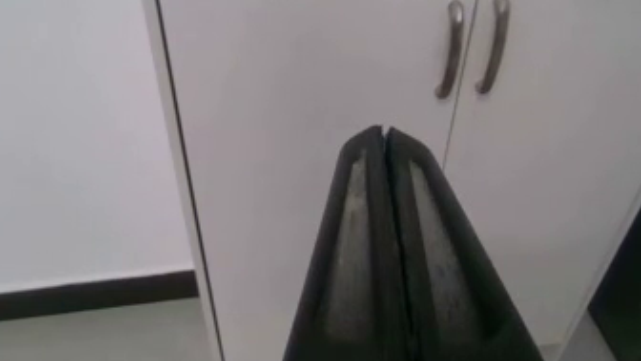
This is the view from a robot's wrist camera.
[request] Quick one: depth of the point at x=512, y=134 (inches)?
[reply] 24.8 in
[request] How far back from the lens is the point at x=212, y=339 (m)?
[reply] 0.769 m
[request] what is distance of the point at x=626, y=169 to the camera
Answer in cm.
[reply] 70.8 cm
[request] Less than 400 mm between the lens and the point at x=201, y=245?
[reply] no
